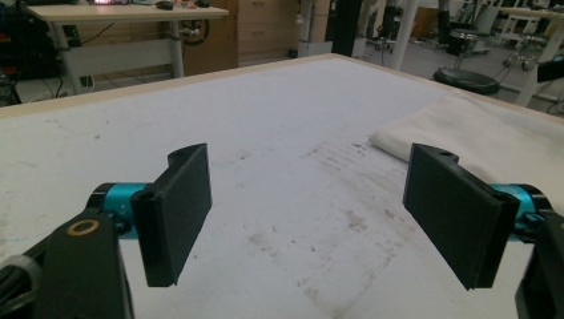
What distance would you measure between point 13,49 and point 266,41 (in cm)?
194.8

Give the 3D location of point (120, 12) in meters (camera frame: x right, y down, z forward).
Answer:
(-0.694, -0.631, 1.228)

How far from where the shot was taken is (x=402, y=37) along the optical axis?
2.067m

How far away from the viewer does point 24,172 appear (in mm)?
237

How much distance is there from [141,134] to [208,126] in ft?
0.227

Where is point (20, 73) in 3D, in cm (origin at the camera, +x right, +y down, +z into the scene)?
(-191.7, -63.0, 210.2)

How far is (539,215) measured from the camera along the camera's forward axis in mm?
72

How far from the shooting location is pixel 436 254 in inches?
7.70

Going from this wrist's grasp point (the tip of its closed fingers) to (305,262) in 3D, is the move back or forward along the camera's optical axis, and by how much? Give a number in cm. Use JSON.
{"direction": "forward", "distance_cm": 7.0}

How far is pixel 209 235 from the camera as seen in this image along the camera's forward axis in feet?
0.641

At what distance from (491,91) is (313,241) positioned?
66.36 inches

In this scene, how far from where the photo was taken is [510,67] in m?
3.527

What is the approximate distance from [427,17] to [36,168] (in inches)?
181.45

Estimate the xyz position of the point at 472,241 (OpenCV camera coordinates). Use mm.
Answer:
(50, 21, 75)

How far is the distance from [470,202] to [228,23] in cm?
253.1

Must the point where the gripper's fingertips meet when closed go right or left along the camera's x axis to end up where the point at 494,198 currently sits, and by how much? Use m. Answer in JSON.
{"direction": "right", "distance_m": 0.042}

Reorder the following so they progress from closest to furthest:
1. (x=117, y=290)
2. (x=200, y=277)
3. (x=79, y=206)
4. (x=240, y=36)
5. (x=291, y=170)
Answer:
1. (x=117, y=290)
2. (x=200, y=277)
3. (x=79, y=206)
4. (x=291, y=170)
5. (x=240, y=36)

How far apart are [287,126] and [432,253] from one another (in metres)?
0.203

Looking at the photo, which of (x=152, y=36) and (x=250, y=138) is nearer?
(x=250, y=138)

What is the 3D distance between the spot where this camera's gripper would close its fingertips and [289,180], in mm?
141

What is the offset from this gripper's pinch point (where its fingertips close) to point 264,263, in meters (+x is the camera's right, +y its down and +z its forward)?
(-0.021, 0.058, 0.066)

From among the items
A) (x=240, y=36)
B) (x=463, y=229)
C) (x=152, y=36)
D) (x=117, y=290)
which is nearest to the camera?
(x=117, y=290)

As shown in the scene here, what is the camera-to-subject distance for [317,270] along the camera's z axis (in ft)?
0.586

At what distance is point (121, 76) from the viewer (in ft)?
6.992

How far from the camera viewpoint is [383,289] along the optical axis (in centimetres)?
17.1

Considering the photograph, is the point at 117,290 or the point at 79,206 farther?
the point at 79,206

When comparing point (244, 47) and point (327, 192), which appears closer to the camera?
point (327, 192)
